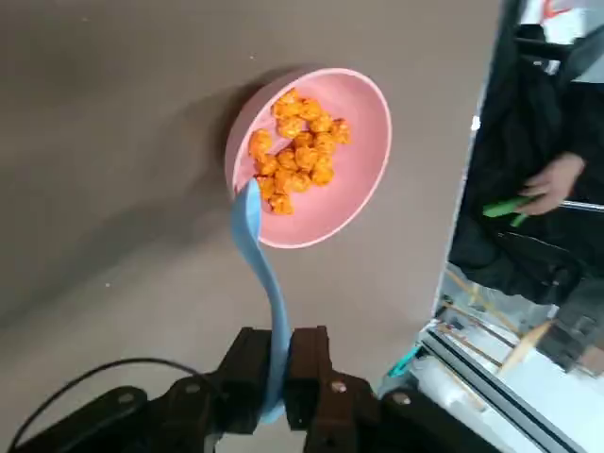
Q: Next: the pink bowl located at <363, 152> or the point at <6, 294>, which is closer to the camera?
Options: the point at <6, 294> | the pink bowl located at <363, 152>
A: the point at <6, 294>
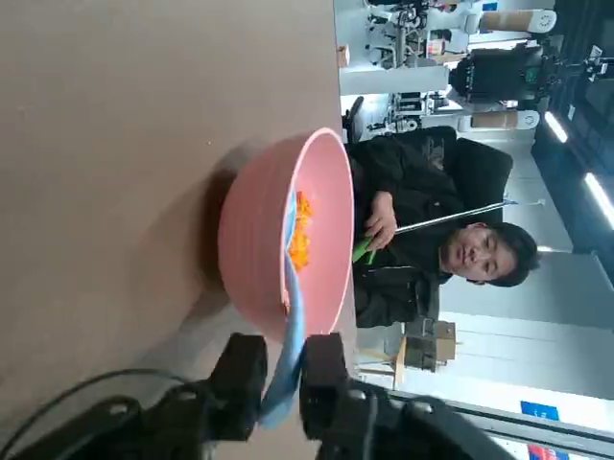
Q: Next: the popcorn located at <302, 233> or the pink bowl located at <260, 241>, which is closer to the camera?
Options: the popcorn | the pink bowl
A: the pink bowl
